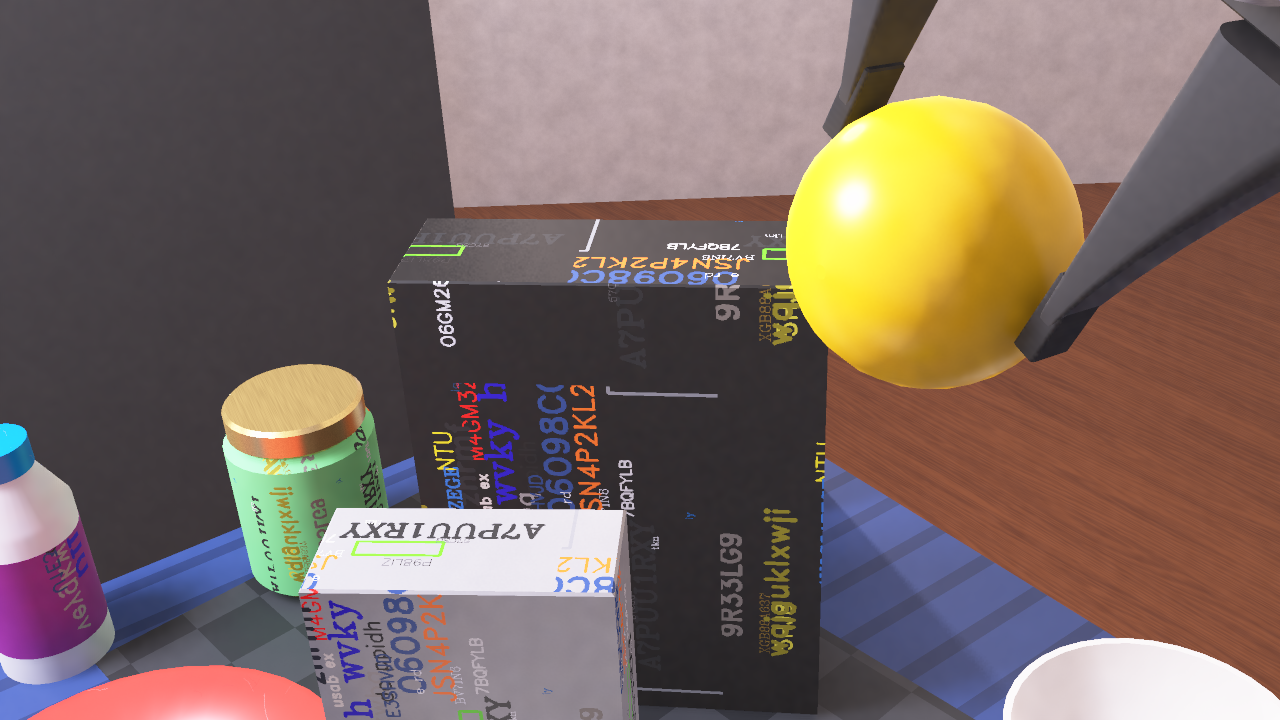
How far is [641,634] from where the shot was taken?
564mm

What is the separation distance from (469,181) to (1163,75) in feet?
5.674

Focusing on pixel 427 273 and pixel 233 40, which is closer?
pixel 427 273

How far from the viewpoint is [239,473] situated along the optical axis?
2.048ft

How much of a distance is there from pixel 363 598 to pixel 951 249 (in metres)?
0.188

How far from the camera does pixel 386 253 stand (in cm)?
103.4

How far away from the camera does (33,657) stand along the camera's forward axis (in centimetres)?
60.6

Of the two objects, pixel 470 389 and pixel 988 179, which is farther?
pixel 470 389

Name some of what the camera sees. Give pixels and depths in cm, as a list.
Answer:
- ball (930,240): 27.7 cm
- box (639,422): 51.1 cm

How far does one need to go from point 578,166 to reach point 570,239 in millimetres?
2919

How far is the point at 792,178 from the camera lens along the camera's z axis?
3.412 metres

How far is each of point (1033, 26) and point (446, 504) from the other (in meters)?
2.985

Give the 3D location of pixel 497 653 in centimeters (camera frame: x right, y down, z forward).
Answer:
(-4.0, 8.2, 37.4)

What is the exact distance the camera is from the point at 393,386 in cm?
108.5

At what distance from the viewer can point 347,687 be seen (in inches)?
15.13

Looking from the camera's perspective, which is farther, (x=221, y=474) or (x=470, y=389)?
(x=221, y=474)

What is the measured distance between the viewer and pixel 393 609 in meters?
0.368

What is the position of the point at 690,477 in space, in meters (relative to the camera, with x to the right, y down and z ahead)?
(0.020, 0.045, 0.521)
